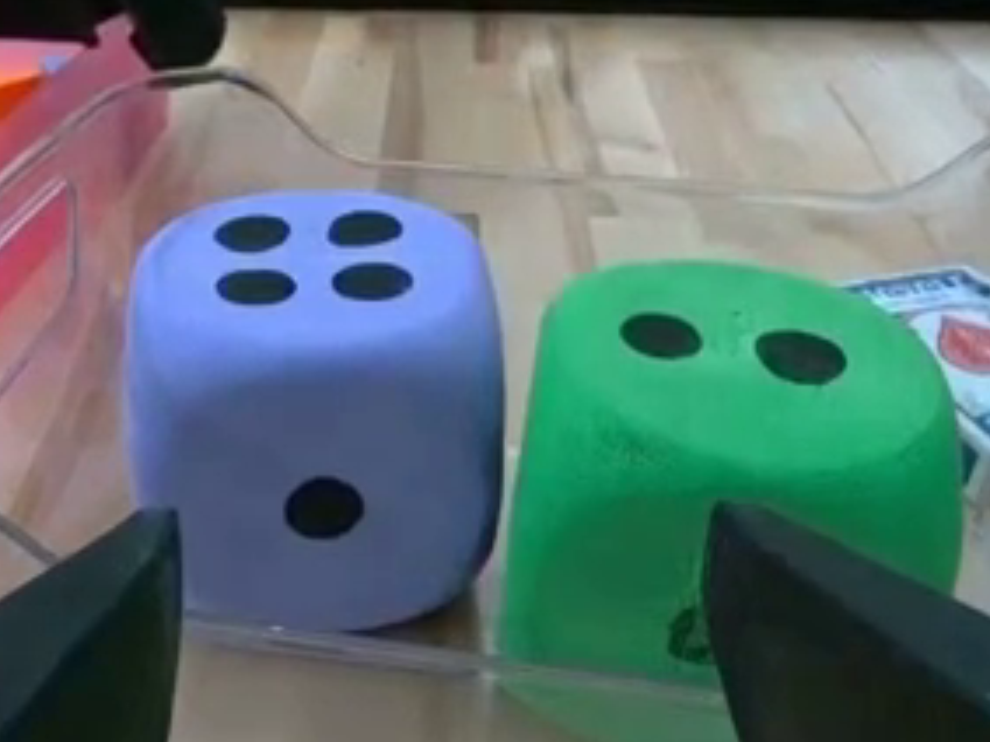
how wide is the purple die at 313,365, more than 0.1 m?
Answer: no
Give me the depth of the purple die at 313,365. I need it in m. Leave out the unit.
Answer: 0.231
